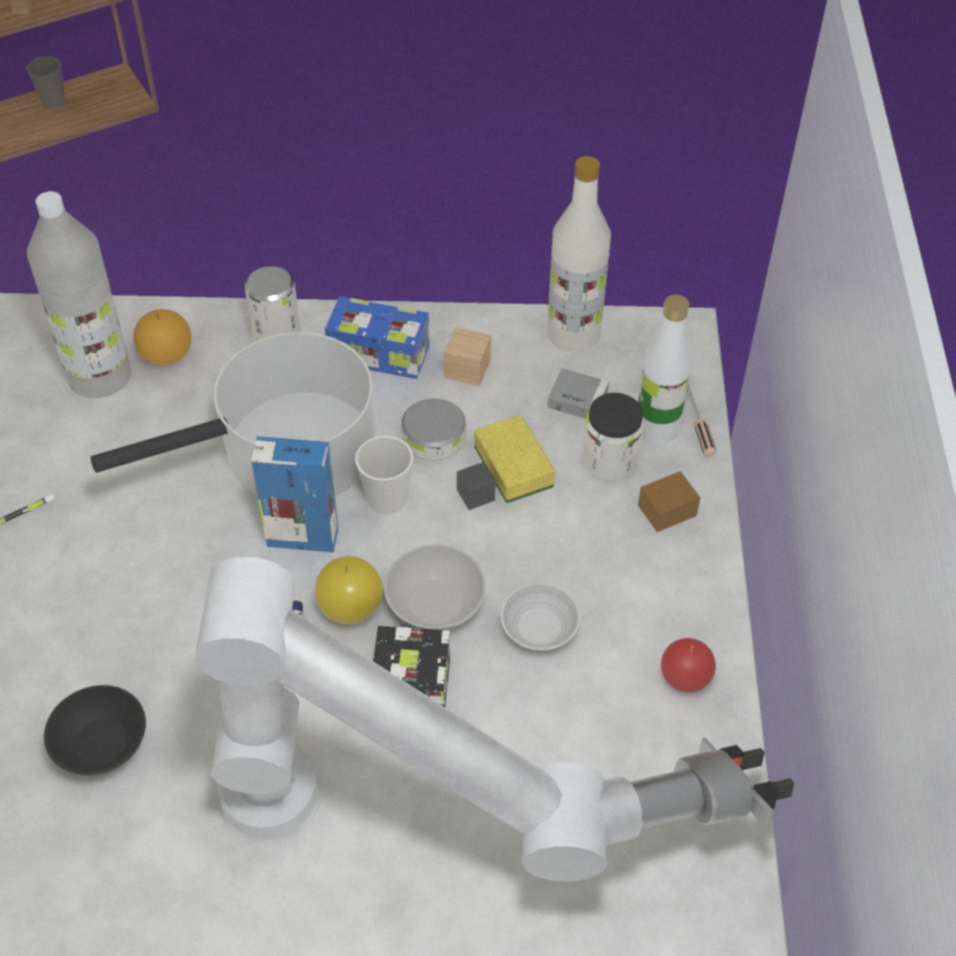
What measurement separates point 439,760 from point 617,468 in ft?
2.028

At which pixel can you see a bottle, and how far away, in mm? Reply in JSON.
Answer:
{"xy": [666, 375], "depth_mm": 1817}

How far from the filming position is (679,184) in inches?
131.59

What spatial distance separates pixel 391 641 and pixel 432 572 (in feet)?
0.511

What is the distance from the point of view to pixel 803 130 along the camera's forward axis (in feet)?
5.975

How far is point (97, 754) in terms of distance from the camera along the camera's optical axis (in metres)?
1.626

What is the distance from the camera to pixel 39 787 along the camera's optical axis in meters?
1.605

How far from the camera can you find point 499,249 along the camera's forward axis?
3.201m

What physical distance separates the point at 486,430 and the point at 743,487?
50.9 cm

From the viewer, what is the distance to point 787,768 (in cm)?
183.3

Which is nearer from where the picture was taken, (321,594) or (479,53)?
(321,594)

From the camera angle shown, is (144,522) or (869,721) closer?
(869,721)

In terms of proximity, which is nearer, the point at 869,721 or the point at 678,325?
the point at 869,721

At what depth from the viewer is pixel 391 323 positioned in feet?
6.447

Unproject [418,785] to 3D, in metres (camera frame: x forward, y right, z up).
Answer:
(1.609, -0.067, -0.342)

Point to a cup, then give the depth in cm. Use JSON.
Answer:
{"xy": [385, 466], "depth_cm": 185.2}

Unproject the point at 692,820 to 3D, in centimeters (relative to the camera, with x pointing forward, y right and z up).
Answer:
(158.4, 23.5, -37.6)

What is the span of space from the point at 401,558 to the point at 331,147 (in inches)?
74.75

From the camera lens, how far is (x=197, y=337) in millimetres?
2040
